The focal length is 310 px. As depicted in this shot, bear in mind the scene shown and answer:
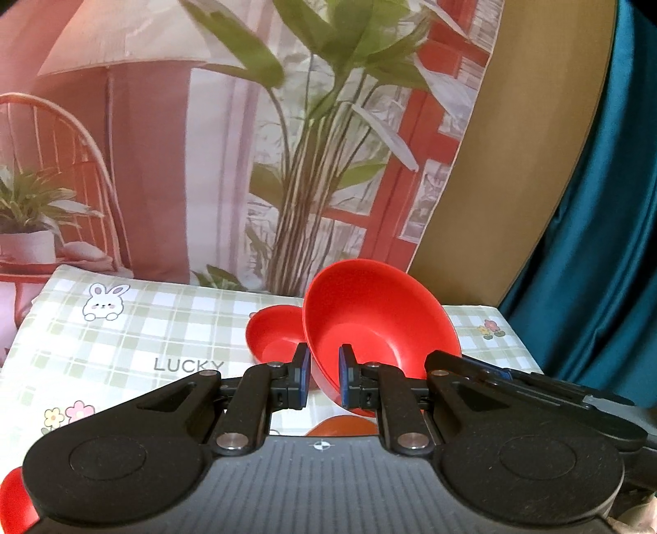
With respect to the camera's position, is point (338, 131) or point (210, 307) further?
point (210, 307)

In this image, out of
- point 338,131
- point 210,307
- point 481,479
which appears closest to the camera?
point 481,479

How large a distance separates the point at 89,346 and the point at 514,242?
72.0 cm

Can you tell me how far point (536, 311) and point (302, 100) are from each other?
604 mm

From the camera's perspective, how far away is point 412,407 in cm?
7.3

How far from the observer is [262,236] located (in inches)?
17.21

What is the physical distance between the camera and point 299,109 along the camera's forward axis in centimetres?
31.7

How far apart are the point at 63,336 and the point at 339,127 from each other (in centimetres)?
45.3

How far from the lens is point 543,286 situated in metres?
0.52

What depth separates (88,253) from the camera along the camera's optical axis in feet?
1.31

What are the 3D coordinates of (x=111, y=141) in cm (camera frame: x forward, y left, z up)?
(28.5, 25.9, 16.5)

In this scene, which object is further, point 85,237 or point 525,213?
point 525,213

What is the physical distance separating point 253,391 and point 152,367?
0.30 meters

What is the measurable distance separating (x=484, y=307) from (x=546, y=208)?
24.9cm

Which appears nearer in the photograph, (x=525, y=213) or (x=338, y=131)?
(x=338, y=131)

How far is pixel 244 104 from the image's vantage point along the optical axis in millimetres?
301

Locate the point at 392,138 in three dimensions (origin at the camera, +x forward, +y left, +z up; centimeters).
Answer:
(35.9, -9.3, 17.7)

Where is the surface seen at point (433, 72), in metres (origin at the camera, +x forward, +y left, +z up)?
(0.299, -0.140, 0.253)

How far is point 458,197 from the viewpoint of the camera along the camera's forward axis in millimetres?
435

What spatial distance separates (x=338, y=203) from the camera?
41.6cm

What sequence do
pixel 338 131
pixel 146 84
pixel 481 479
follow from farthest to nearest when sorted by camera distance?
pixel 338 131 → pixel 146 84 → pixel 481 479

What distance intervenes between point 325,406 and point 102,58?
0.49 metres

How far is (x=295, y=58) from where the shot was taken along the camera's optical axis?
0.27m
